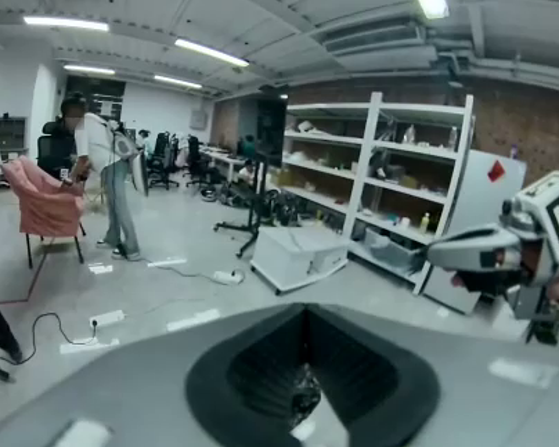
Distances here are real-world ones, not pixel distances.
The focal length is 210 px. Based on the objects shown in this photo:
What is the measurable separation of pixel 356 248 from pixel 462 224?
1213 mm

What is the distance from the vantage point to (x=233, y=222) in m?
3.162

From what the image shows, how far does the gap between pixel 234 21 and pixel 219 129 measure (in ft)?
11.576

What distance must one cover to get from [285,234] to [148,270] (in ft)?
4.215

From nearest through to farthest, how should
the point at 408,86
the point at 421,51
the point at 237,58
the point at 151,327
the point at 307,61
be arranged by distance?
the point at 151,327
the point at 421,51
the point at 408,86
the point at 237,58
the point at 307,61

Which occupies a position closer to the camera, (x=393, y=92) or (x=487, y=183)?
(x=487, y=183)

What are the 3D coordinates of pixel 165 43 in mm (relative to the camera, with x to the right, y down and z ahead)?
(-1999, -2925, 2557)

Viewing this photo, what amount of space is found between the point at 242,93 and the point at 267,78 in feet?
3.777

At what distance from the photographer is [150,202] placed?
10.804 feet

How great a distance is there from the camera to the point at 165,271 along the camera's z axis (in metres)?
1.755

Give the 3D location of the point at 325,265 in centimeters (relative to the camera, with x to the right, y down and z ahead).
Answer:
(45.7, 42.0, 204.2)

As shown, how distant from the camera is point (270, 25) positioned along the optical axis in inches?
87.46

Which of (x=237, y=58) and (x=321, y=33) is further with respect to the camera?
(x=237, y=58)

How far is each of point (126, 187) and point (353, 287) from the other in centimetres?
454.1

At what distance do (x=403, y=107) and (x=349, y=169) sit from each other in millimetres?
1216

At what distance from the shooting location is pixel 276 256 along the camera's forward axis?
1761 millimetres

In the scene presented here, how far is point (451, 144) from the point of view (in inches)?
57.62

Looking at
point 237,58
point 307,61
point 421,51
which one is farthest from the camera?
point 307,61

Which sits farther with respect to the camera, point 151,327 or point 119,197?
point 119,197

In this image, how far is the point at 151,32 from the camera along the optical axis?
234.7 centimetres

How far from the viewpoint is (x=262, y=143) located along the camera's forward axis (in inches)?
77.55

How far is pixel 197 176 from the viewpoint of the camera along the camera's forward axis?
5.250 metres

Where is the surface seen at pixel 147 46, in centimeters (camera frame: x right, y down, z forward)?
(-277.0, -344.7, 299.9)
